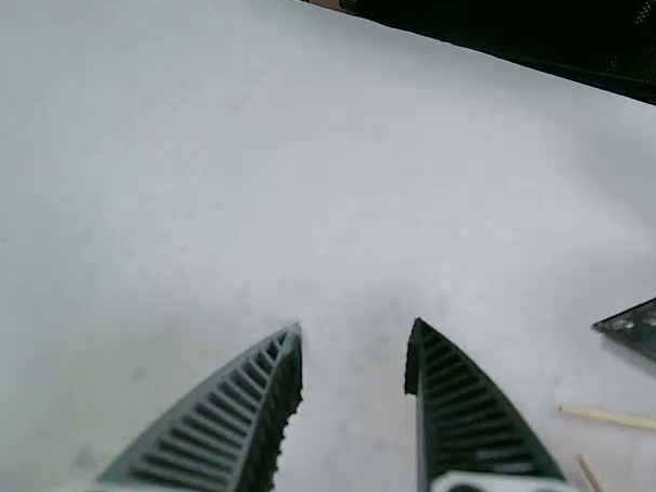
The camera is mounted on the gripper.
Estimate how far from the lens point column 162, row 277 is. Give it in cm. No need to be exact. 23
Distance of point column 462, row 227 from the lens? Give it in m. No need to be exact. 0.27
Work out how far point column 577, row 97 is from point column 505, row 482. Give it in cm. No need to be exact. 34
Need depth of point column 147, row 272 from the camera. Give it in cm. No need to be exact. 23
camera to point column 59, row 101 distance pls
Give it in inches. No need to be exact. 11
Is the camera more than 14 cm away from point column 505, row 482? No
